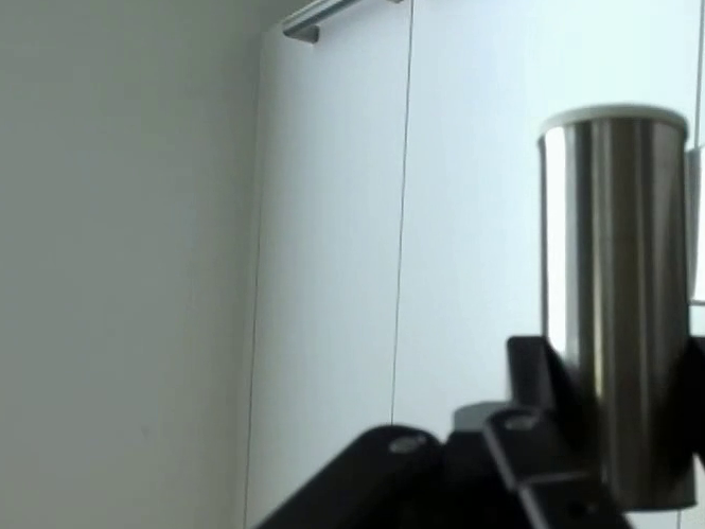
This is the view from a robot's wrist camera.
Give me the depth of the surface at column 121, row 86. about 92.0 centimeters
Of the two, the surface at column 304, row 116 and the surface at column 193, row 165, which is closest to the camera? the surface at column 304, row 116
How far into the scene is the surface at column 43, row 129, counting from the camera? about 88.8 centimeters
Which would the camera see as farther away: the surface at column 99, row 342 or the surface at column 425, row 332? the surface at column 99, row 342
how far between the surface at column 193, row 165 and the surface at column 22, row 507 about 41.6 centimeters
Work out how far the surface at column 22, row 507 is from the camera's viewpoint. about 88.2 centimeters
